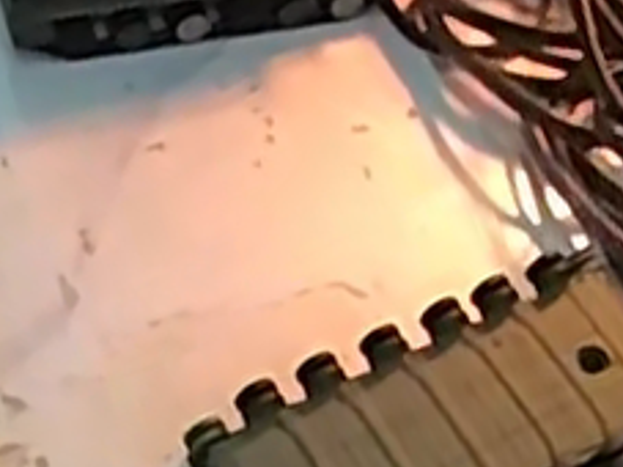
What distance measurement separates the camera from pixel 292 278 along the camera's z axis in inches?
12.53

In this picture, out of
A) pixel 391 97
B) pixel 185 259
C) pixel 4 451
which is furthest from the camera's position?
pixel 391 97

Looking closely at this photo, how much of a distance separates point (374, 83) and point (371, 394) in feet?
0.297

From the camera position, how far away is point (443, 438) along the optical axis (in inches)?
11.24

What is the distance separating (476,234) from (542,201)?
1.7 centimetres

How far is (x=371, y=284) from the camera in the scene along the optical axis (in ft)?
1.059

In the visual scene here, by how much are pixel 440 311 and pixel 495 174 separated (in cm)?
5.8

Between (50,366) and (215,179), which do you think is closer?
(50,366)

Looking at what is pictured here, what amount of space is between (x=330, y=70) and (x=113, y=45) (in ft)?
0.161

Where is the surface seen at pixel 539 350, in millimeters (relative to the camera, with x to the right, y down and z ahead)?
(42, 21, 299)

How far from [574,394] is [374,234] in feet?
0.190

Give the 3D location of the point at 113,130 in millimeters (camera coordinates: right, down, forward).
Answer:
(-42, -22, 336)

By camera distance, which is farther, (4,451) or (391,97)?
(391,97)

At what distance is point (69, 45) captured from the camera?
345mm

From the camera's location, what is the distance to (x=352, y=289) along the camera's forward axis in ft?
1.052

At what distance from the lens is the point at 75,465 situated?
28.7 cm

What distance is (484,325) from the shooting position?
0.988ft

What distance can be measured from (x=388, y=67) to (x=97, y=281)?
0.088 metres

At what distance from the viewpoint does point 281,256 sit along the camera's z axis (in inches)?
12.64

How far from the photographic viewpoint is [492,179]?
1.131 feet

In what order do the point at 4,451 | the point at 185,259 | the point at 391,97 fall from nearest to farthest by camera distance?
the point at 4,451 < the point at 185,259 < the point at 391,97

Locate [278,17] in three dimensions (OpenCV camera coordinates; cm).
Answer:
(-0.7, -4.9, 36.0)

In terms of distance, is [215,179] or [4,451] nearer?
[4,451]
